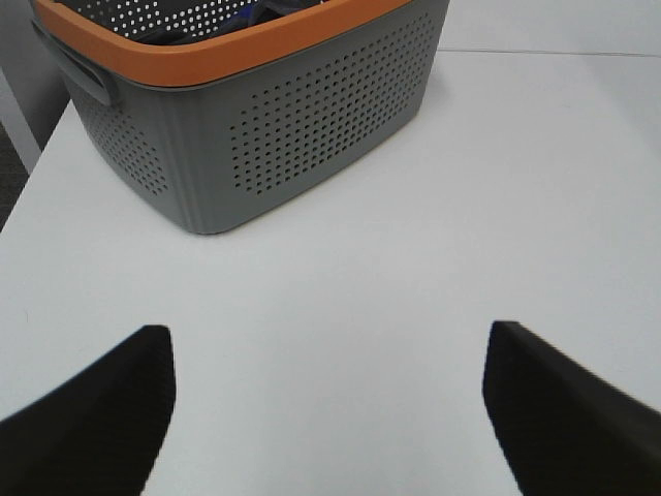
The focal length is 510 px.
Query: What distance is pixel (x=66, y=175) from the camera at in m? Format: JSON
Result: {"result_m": 0.515}
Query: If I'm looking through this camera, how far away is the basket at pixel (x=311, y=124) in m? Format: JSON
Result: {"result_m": 0.443}
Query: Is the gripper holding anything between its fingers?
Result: No, it is holding nothing.
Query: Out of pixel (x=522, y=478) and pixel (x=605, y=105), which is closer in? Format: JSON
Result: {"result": "pixel (x=522, y=478)"}
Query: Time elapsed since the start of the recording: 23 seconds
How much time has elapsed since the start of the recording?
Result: 23 seconds
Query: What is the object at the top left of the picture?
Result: A plastic basket
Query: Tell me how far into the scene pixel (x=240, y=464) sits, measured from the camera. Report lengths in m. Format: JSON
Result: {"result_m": 0.338}
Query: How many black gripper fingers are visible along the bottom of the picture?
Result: There are two black gripper fingers visible.
